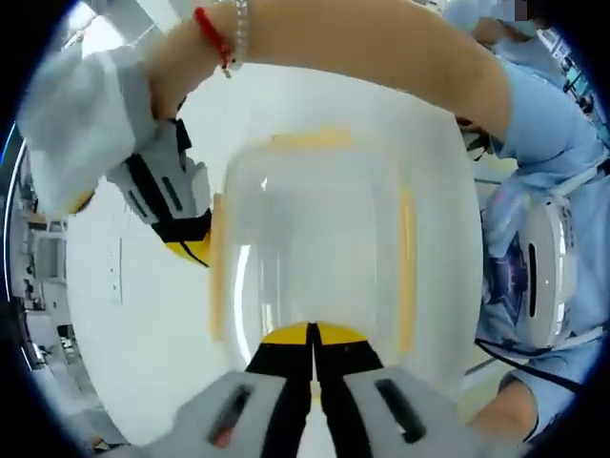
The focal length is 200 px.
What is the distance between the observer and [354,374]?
5.4cm

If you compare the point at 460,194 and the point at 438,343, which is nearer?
the point at 438,343

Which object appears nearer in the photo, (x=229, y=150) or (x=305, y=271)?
(x=305, y=271)

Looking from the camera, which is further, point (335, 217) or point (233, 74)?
point (233, 74)

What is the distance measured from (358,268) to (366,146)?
0.463ft

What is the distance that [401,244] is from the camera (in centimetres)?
19.9

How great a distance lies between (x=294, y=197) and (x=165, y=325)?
26.9 cm

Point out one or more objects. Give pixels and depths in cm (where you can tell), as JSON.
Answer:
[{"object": "storage box", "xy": [315, 229], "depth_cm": 21.2}, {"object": "red bracelet", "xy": [214, 34]}]

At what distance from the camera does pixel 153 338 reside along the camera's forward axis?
216 mm

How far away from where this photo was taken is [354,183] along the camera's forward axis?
8.46 inches

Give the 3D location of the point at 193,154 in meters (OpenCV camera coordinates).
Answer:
(-0.178, -0.111, 0.252)

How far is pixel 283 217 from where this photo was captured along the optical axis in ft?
0.716

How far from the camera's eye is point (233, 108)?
256 mm

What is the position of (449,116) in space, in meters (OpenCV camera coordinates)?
(0.209, -0.167, 0.214)

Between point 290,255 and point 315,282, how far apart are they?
0.128 feet

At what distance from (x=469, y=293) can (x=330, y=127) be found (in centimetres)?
27.0

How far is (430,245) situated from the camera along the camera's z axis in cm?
19.4

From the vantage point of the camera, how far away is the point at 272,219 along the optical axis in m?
0.220
